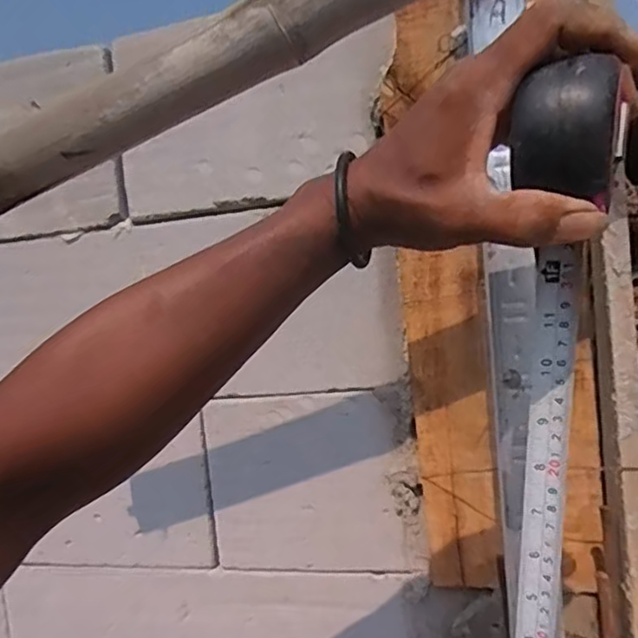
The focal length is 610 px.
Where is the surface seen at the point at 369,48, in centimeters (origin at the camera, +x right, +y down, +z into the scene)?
(4.9, -26.0, 62.7)

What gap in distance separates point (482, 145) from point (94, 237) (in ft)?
1.815

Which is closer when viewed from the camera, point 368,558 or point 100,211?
point 368,558

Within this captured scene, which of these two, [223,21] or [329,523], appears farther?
[329,523]

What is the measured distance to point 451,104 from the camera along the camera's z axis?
279 millimetres

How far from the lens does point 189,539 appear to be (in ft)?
2.288

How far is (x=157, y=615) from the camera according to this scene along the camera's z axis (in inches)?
28.17

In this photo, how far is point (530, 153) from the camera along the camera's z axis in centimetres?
26.2

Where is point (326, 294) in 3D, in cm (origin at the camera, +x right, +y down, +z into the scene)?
(0.7, -2.4, 64.5)

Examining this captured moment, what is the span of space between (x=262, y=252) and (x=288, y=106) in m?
0.406

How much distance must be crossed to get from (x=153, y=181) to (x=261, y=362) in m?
0.237

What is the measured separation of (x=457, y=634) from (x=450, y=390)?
0.860ft

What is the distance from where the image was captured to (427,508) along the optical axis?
24.40 inches

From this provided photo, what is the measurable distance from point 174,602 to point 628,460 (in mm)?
530

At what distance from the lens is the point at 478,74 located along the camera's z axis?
0.890ft

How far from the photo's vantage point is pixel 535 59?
265 mm

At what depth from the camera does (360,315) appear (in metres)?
0.641

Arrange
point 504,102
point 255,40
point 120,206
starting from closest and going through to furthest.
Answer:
1. point 504,102
2. point 255,40
3. point 120,206

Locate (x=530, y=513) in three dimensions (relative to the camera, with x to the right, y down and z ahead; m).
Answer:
(0.117, 0.108, 0.329)

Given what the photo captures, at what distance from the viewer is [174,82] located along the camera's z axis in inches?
15.94

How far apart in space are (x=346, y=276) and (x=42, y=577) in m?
0.538

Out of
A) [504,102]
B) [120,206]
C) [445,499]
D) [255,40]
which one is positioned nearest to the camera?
[504,102]

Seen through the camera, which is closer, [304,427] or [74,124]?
[74,124]
